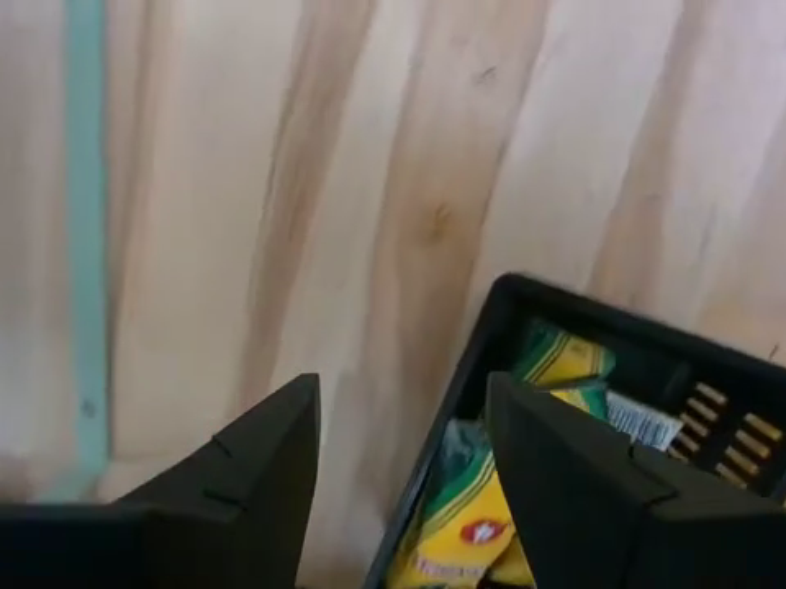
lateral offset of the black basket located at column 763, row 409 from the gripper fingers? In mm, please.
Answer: Right by 122 millimetres.
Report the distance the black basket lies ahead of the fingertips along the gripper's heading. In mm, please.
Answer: Approximately 53 millimetres.
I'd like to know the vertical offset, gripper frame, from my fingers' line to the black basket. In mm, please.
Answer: Down by 37 millimetres.
